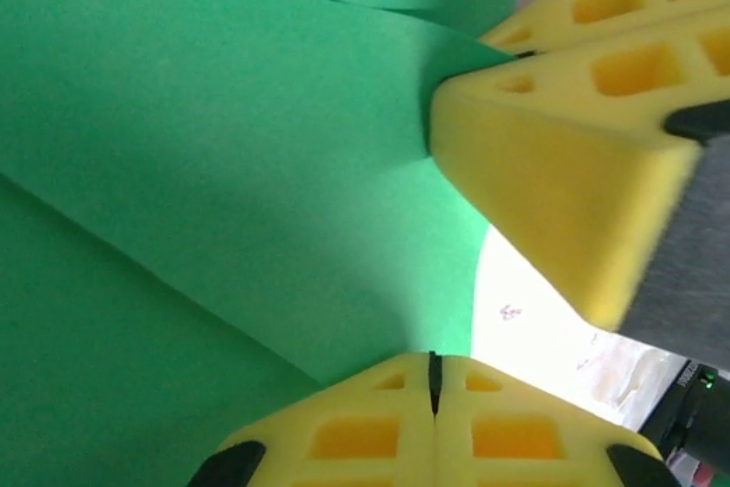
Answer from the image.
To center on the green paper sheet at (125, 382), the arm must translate left.
